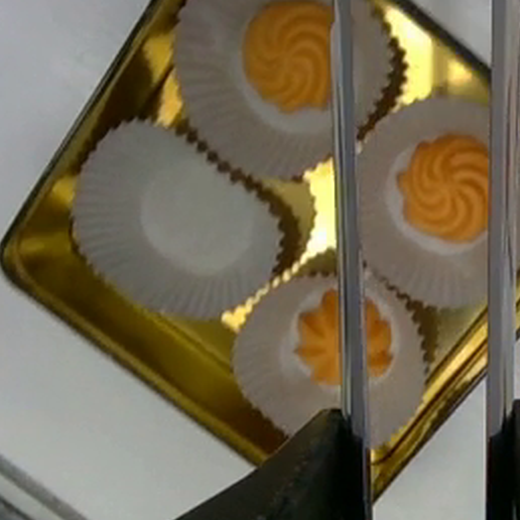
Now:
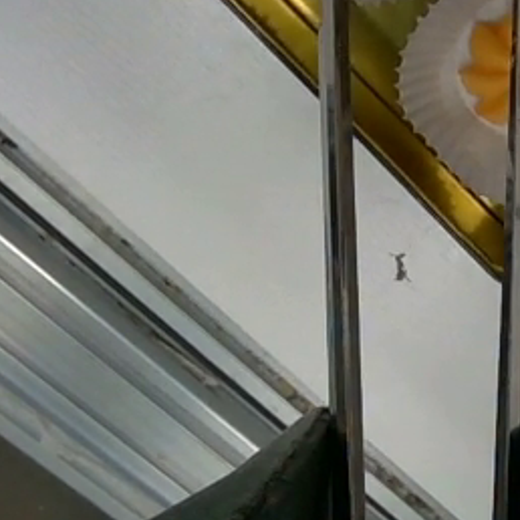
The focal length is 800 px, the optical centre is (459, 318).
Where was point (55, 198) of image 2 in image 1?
[9, 481]
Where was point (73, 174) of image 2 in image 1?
[21, 461]
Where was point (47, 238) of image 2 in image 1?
[6, 514]
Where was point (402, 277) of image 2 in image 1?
hidden
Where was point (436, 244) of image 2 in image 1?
hidden
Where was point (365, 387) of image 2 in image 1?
out of view
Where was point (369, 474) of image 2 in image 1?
out of view
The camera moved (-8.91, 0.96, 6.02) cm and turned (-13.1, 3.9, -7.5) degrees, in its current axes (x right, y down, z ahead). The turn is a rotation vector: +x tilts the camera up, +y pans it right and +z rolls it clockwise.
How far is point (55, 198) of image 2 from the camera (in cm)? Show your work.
In image 1: (9, 481)
Lens distortion: too large to triangulate
Estimated depth ≈ 32.0 cm
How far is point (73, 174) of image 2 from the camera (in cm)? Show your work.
In image 1: (21, 461)
Lens distortion: too large to triangulate
Estimated depth ≈ 31.2 cm
